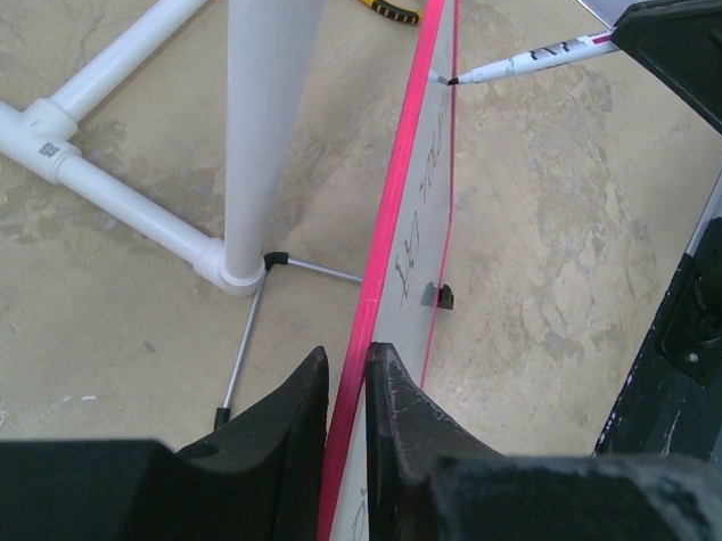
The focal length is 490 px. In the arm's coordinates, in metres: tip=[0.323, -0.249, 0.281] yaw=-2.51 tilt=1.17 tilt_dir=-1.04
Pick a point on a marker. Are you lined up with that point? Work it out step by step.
Marker: at (589, 46)
Spot straight below the gripper: (354, 352)
Error right in the picture ≈ 0.104 m
Error up in the picture ≈ 0.142 m
Picture right, in the arm's axes = (cos(yaw), sin(yaw)) = (cos(-2.51), sin(-2.51)) = (-0.807, -0.590)
Picture up, in the arm's axes = (-sin(yaw), cos(yaw)) = (0.590, -0.807)
Move = error right · picture right + error up · picture up = 0.104 · (-0.807, -0.590) + 0.142 · (0.590, -0.807) = (0.000, -0.176) m
Target = tip + move = (0.323, -0.249) + (0.000, -0.176) = (0.323, -0.425) m
Length of the move = √(0.000² + (-0.176)²) = 0.176 m
Lined up (within 0.02 m)? 0.176 ≥ 0.02, so no
